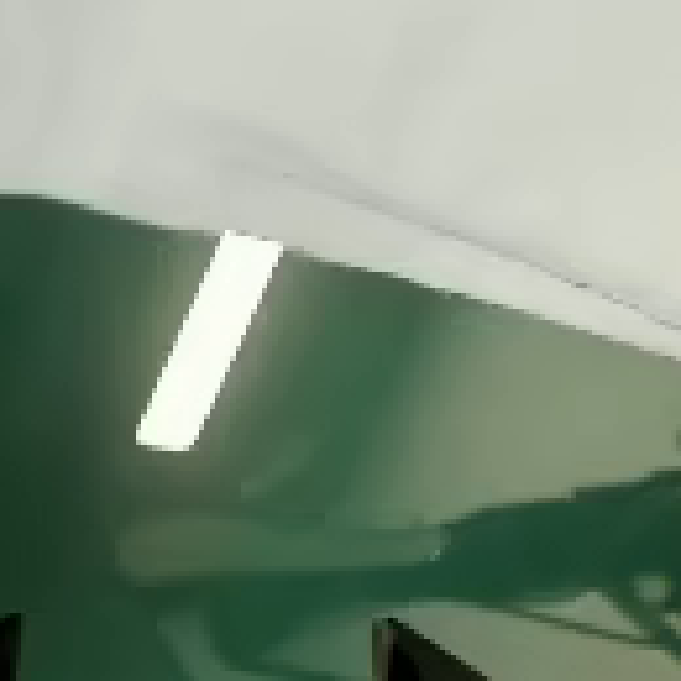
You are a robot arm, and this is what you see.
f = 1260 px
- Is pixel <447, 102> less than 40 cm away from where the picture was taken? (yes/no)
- Yes.
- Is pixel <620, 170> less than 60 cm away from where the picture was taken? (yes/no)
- Yes.
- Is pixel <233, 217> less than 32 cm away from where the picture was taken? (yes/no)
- Yes.
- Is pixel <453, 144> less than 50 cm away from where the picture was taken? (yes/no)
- Yes.
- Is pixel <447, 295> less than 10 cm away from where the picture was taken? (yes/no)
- No.
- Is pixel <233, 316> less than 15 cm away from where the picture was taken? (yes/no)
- No.
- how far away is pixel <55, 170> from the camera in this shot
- Around 16.7 cm.
